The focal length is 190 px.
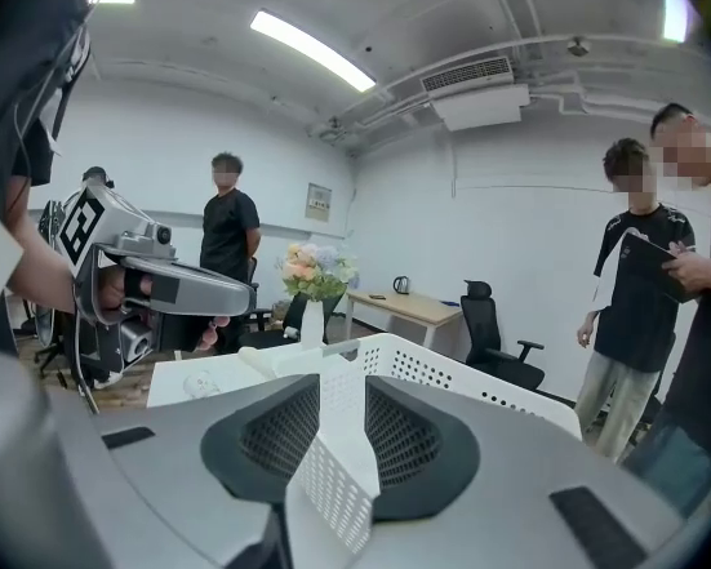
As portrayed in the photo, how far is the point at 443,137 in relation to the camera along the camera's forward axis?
2.177 meters

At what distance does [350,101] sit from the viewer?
2.053m

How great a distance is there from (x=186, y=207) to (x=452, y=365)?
2.708 meters

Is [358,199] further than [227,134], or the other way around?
[358,199]

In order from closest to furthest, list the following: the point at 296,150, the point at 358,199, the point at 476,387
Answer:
the point at 476,387 < the point at 296,150 < the point at 358,199

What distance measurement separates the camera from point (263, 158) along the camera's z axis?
216.7 cm

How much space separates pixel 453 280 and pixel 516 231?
903 millimetres

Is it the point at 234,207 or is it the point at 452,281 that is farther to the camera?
the point at 452,281

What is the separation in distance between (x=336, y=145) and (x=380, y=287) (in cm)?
251.4

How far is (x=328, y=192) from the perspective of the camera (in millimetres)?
3004

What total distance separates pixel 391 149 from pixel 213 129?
8.484 feet

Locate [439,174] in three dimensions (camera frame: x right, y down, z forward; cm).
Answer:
(113.1, -144.7, 229.5)

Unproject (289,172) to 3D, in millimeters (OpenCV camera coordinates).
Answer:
(-934, -1620, 2475)

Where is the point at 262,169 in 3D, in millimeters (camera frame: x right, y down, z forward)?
(-1226, -1536, 2205)

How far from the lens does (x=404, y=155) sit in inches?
103.32

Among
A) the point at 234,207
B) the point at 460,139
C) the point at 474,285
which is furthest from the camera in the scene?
the point at 460,139

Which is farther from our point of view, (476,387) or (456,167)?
(456,167)

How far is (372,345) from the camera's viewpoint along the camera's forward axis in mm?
369

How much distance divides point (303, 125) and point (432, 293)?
10.149ft

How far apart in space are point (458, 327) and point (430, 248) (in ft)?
3.427

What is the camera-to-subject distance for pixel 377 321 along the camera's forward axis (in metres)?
3.089

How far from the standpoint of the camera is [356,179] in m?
3.327

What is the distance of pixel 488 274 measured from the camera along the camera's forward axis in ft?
6.460
